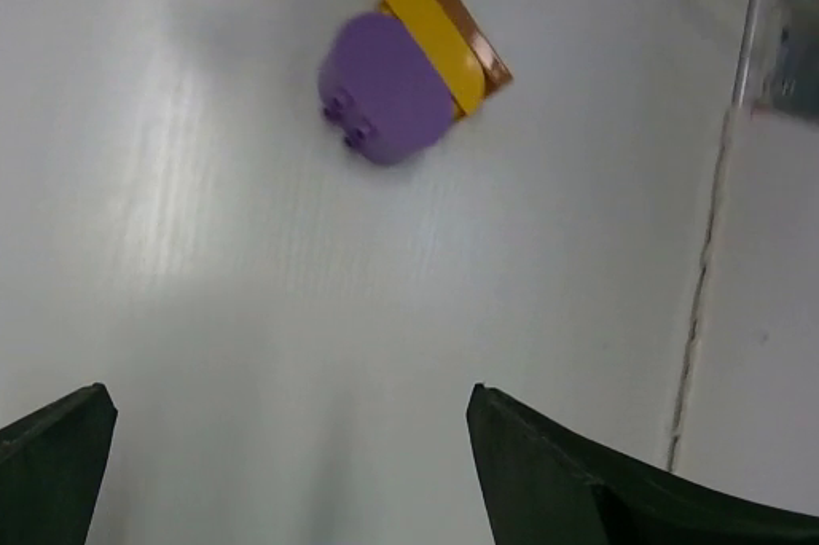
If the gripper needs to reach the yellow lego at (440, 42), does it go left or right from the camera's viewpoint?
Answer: Right
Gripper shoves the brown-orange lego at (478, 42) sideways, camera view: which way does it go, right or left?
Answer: Right
